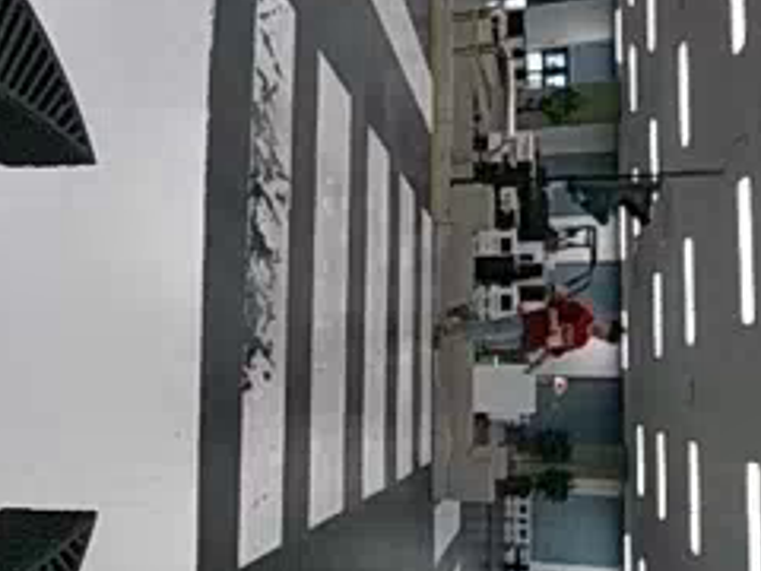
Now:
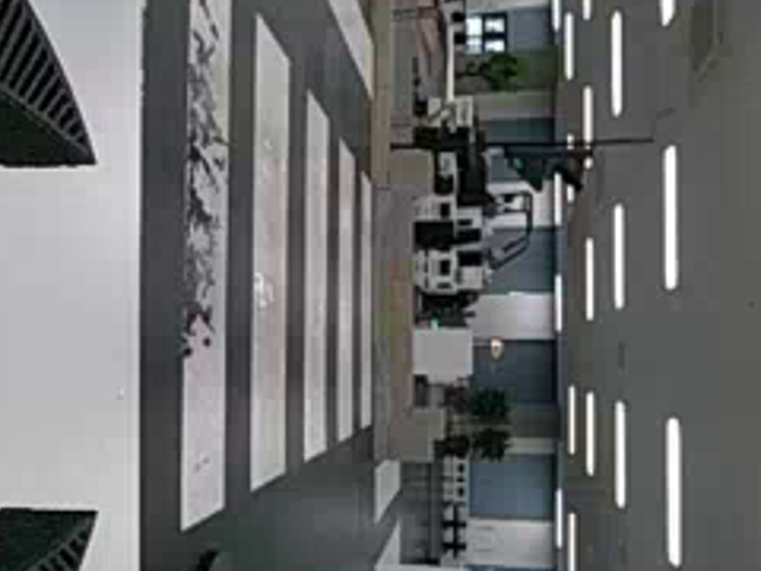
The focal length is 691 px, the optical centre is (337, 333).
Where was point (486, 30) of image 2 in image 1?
[547, 65]
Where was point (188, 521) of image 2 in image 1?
[245, 560]
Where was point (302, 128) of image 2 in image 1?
[363, 164]
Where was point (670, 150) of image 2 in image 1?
[744, 181]
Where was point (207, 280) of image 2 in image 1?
[267, 315]
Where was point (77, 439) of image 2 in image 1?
[133, 481]
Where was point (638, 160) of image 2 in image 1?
[709, 191]
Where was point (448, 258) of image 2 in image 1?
[509, 293]
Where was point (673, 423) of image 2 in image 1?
[754, 467]
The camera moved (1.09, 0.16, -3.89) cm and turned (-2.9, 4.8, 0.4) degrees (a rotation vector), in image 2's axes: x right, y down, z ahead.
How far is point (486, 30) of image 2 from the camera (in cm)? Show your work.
Match in image 1: (547, 65)
Lens distortion: small
Without the rotation = (547, 65) rotated by (2.9, -4.8, -0.4) degrees = (487, 29)
Shift in x = 487 − 486 = 1 px, too small to triangulate
Depth by eye ≈ 1337.6 cm
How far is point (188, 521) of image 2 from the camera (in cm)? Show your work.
Match in image 1: (245, 560)
Lens distortion: small
Without the rotation = (245, 560) rotated by (2.9, -4.8, -0.4) degrees = (189, 526)
Shift in y = 526 − 521 = 5 px, too small to triangulate
Depth by eye ≈ 250.5 cm
